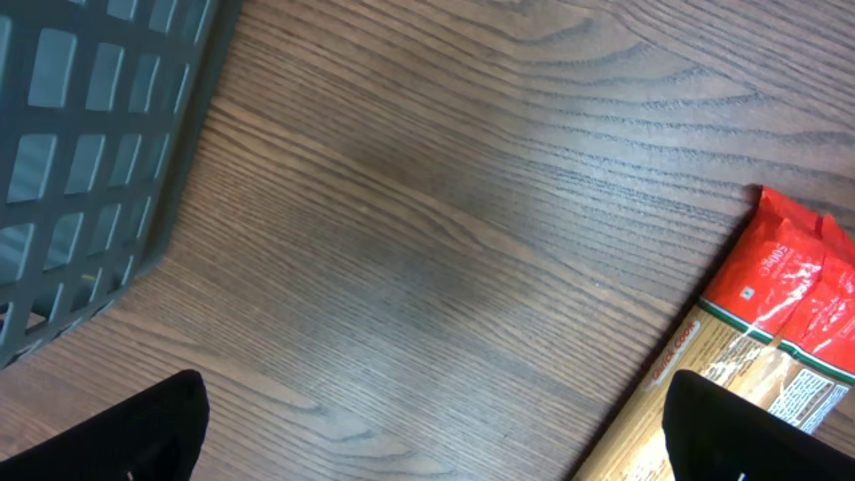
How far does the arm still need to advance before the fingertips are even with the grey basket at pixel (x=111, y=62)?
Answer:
10.7 cm
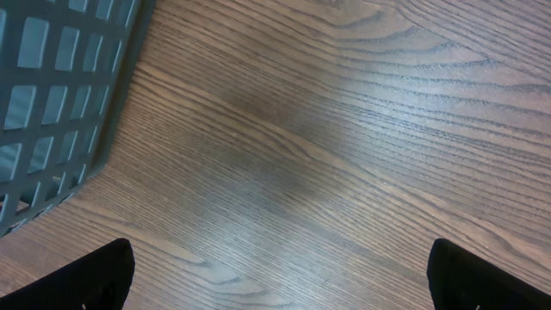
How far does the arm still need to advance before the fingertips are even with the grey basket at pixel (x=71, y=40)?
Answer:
10.7 cm
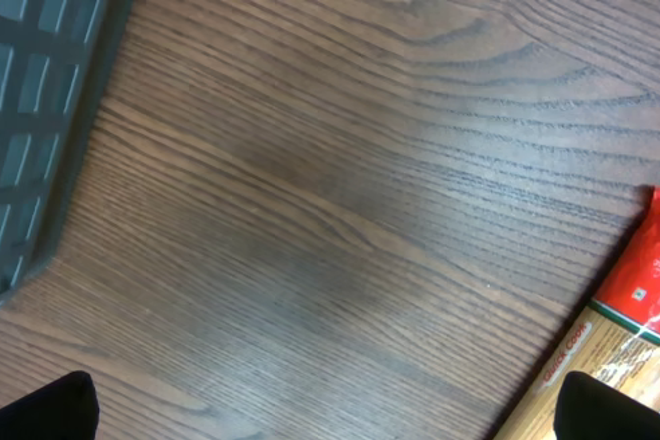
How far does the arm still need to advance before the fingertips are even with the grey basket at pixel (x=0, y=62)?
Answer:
10.7 cm
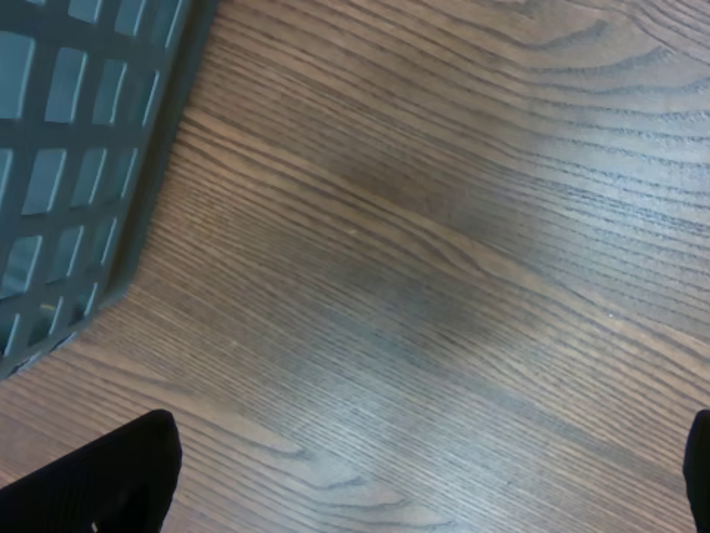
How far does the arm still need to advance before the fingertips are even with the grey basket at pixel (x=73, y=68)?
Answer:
10.7 cm
